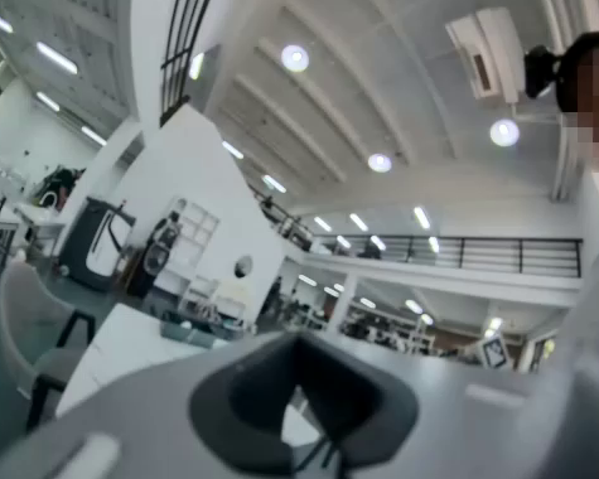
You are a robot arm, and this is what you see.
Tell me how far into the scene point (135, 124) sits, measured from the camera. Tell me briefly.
From where the picture was taken, point (135, 124) is about 1998 mm away.
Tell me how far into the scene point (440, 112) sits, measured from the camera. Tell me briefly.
From where the picture was taken, point (440, 112) is about 3272 mm away.
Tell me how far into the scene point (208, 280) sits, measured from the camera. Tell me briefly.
From where the picture was taken, point (208, 280) is about 3499 mm away.
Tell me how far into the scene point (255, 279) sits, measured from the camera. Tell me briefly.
From where the picture was taken, point (255, 279) is about 4191 mm away.
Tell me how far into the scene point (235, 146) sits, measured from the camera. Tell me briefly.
From where the picture was taken, point (235, 146) is about 7351 mm away.
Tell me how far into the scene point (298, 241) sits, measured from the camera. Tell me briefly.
From where the picture was taken, point (298, 241) is about 7162 mm away.
